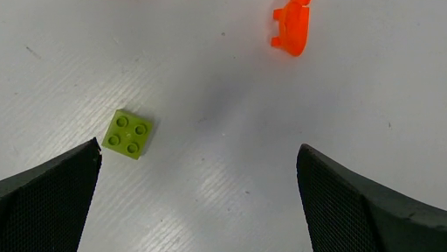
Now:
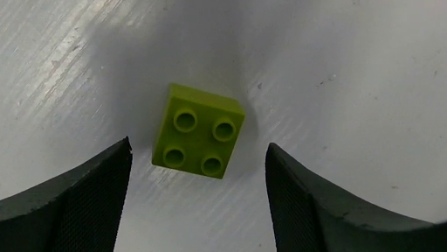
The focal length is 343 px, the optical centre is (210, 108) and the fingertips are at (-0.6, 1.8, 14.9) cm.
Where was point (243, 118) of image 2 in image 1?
[151, 127]
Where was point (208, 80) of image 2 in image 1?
[138, 109]
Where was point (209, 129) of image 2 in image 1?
[132, 128]
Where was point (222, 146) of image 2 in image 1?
[137, 138]
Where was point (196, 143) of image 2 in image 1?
[125, 135]
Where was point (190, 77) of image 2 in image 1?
[129, 106]
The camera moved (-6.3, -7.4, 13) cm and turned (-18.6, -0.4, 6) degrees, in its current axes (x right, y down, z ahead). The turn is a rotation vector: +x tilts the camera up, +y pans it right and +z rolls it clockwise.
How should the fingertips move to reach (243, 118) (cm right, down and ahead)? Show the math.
Match in image 1: (151, 127)
Lens distortion: small
With the camera's turn undone = (151, 127) rotated by (18.6, 0.4, -6) degrees = (148, 20)
Disparity in y = 20 - 118 = -98 px
Pixels from centre = 20 - 108 = -88 px
Depth = (focal length × move down - pixels from centre × move ahead) / disparity = (343 × (-7.4) - (-88) × 13) / (-98) = (-2538.2 - (-1144)) / (-98) = -1394.2 / (-98) = 14.2 cm
Right of the camera = (x - centre x) × depth / focal length = (243 - 210) × 14.2 / 343 = 1.4 cm
Down from the camera = (y - centre y) × depth / focal length = (118 - 108) × 14.2 / 343 = 0.4 cm
Offset = (right, down, depth) - fingertips = (1.4, 0.4, 14.2) - (-0.6, 1.8, 14.9) = (2.0, -1.4, -0.7) cm
Between the fingers? maybe
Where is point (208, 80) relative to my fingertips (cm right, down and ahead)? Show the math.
Match in image 1: (138, 109)
Lens distortion: small
With the camera's turn undone = (138, 109) rotated by (18.6, 0.4, -6) degrees = (131, 2)
Disparity in y = 2 - 80 = -78 px
Pixels from centre = 2 - 108 = -106 px
Depth = (focal length × move down - pixels from centre × move ahead) / disparity = (343 × (-7.4) - (-106) × 13) / (-78) = (-2538.2 - (-1378)) / (-78) = -1160.2 / (-78) = 14.9 cm
Right of the camera = (x - centre x) × depth / focal length = (208 - 210) × 14.9 / 343 = -0.1 cm
Down from the camera = (y - centre y) × depth / focal length = (80 - 108) × 14.9 / 343 = -1.2 cm
Offset = (right, down, depth) - fingertips = (-0.1, -1.2, 14.9) - (-0.6, 1.8, 14.9) = (0.5, -3.0, 0.0) cm
Between the fingers? no
